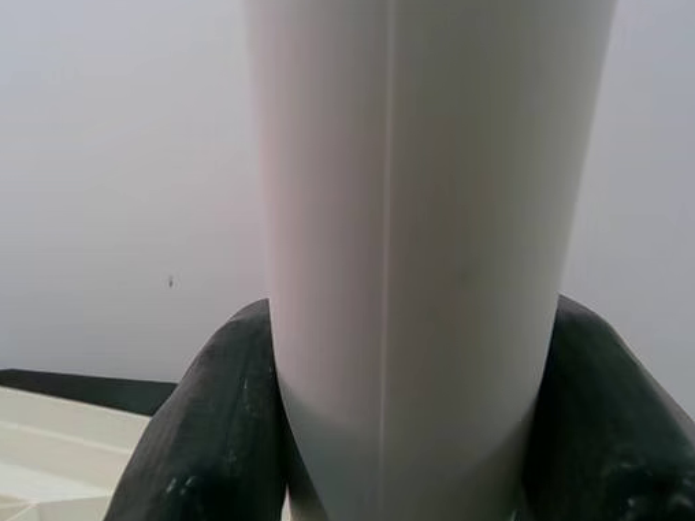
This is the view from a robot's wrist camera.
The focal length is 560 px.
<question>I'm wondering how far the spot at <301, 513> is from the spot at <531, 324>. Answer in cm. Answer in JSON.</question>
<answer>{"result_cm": 4.1}</answer>
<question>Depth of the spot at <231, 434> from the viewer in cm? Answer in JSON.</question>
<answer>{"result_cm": 6.0}</answer>
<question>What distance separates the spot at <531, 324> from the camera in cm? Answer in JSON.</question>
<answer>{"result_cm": 6.0}</answer>
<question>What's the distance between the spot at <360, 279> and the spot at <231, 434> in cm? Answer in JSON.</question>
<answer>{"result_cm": 2.2}</answer>
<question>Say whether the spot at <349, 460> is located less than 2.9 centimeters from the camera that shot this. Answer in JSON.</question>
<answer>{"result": false}</answer>
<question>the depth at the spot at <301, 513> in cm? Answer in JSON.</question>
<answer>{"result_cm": 7.6}</answer>
